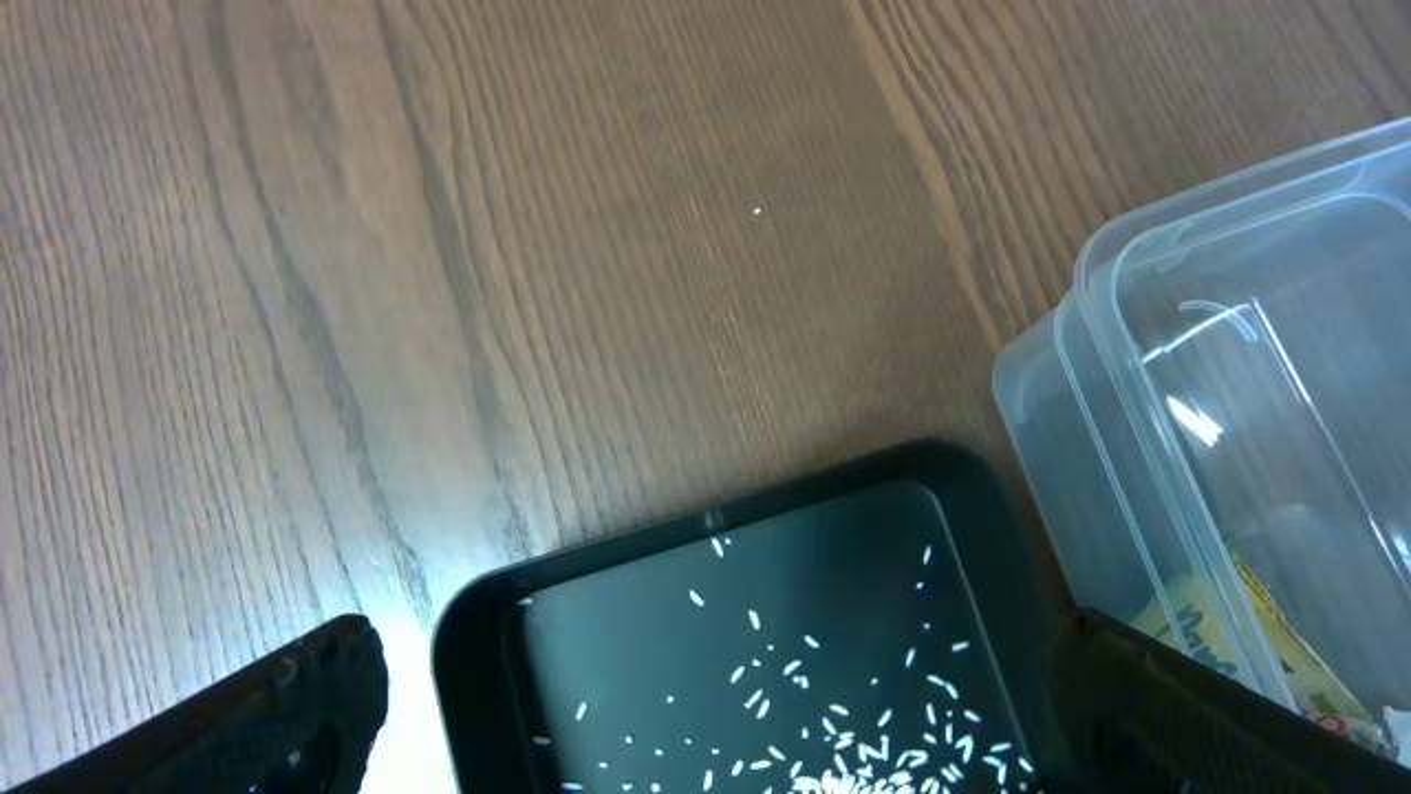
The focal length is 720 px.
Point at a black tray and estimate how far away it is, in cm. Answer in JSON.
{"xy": [580, 629], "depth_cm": 25.7}
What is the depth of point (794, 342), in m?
0.278
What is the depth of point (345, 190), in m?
0.291
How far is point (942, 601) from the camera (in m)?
0.259
